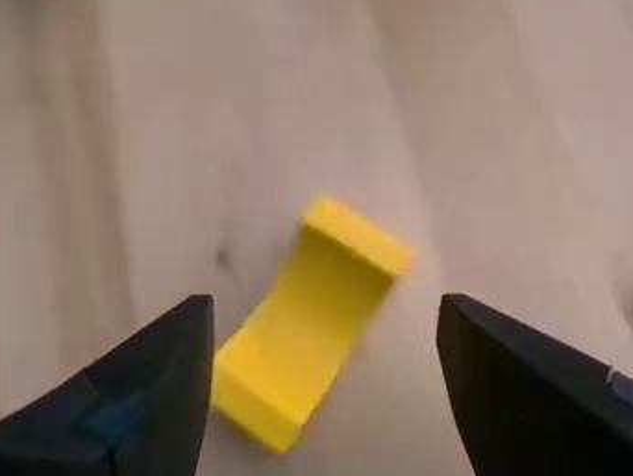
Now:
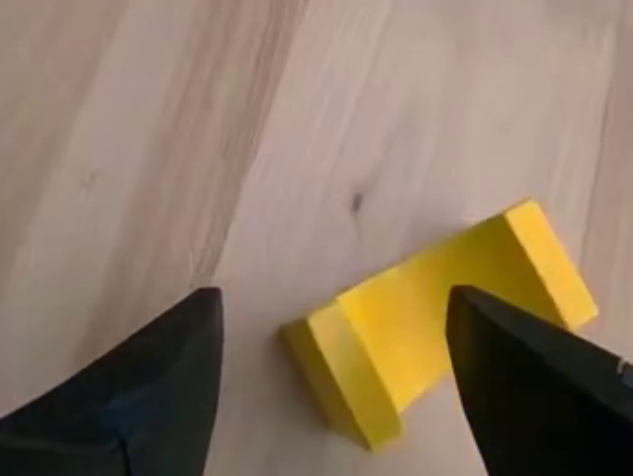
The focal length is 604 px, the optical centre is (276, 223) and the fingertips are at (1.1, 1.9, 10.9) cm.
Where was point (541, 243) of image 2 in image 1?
[348, 227]
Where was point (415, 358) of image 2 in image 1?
[302, 373]
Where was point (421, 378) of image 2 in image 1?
[315, 390]
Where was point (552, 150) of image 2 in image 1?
[357, 129]
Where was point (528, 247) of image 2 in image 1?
[338, 236]
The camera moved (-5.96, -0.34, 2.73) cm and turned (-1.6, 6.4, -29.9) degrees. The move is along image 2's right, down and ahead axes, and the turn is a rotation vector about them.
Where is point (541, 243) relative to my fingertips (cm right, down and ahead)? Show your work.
Same point in image 1: (348, 227)
Lens distortion: small
Without the rotation = (348, 227) rotated by (1.6, -6.4, 29.9) degrees = (276, 229)
Shift in x = 276 − 541 = -265 px
Pixels from centre = 276 − 276 = 0 px
Depth = (focal length × move right − pixels from centre × move ahead) / shift = (604 × (-5.96) − 0 × 2.73) / (-265) = (-3599.84 − 0) / (-265) = -3599.84 / (-265) = 13.6 cm
Right of the camera = (x − centre x) × depth / focal length = (541 − 276) × 13.6 / 604 = 6.0 cm
Down from the camera = (y − centre y) × depth / focal length = (243 − 223) × 13.6 / 604 = 0.5 cm
Offset = (right, down, depth) − fingertips = (6.0, 0.5, 13.6) − (1.1, 1.9, 10.9) = (4.9, -1.4, 2.7) cm
Between the fingers? no
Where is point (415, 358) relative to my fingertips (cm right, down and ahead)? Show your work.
Same point in image 1: (302, 373)
Lens distortion: small
Without the rotation = (302, 373) rotated by (1.6, -6.4, 29.9) degrees = (163, 333)
Shift in x = 163 − 415 = -252 px
Pixels from centre = 163 − 276 = -113 px
Depth = (focal length × move right − pixels from centre × move ahead) / shift = (604 × (-5.96) − (-113) × 2.73) / (-252) = (-3599.84 − (-308.49)) / (-252) = -3291.35 / (-252) = 13.1 cm
Right of the camera = (x − centre x) × depth / focal length = (415 − 276) × 13.1 / 604 = 3.0 cm
Down from the camera = (y − centre y) × depth / focal length = (358 − 223) × 13.1 / 604 = 2.9 cm
Offset = (right, down, depth) − fingertips = (3.0, 2.9, 13.1) − (1.1, 1.9, 10.9) = (1.9, 1.0, 2.2) cm
Between the fingers? no
